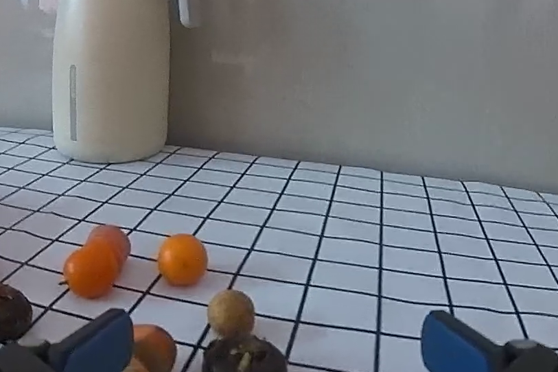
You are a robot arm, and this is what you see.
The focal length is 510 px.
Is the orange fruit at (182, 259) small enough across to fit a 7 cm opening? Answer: Yep
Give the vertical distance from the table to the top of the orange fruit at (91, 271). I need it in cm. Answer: 2.8
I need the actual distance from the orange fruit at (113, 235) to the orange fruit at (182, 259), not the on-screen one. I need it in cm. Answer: 5.5
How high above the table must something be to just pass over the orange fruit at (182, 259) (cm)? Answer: 2.9
